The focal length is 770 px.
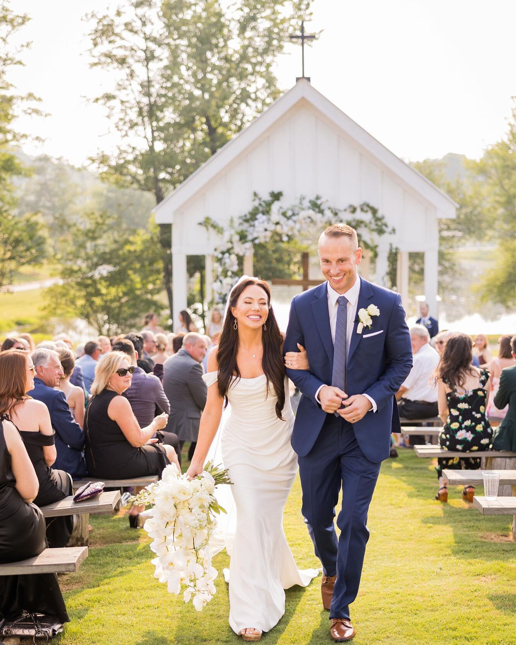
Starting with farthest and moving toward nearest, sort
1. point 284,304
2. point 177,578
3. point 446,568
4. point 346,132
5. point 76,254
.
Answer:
point 76,254, point 284,304, point 346,132, point 446,568, point 177,578

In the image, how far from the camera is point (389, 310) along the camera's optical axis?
479 centimetres

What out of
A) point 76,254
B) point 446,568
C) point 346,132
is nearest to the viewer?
point 446,568

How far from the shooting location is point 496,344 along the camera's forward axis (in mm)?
37450

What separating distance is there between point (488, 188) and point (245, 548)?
138 ft

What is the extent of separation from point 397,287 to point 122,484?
11.6m

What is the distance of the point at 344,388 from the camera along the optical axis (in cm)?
478

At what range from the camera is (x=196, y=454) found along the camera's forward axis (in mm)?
4830

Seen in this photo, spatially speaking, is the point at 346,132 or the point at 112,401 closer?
the point at 112,401

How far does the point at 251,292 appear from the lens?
497cm

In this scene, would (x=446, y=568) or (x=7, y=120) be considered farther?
(x=7, y=120)

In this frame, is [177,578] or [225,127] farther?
[225,127]

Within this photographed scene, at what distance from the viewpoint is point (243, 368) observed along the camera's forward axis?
5.06 metres

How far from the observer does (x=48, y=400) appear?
21.3 feet

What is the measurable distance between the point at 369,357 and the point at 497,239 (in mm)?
43354

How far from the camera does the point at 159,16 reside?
88.8ft

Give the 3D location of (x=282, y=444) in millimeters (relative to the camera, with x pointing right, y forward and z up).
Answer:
(160, 5096, -809)

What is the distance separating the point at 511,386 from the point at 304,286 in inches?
401

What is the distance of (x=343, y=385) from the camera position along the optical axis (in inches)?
188

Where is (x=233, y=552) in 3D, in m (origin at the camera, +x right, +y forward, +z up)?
(-0.16, 4.94, -1.48)

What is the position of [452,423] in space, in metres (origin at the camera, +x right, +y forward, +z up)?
(1.98, 7.82, -1.03)

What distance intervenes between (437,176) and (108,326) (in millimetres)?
26141

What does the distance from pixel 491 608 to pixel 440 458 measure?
10.5ft
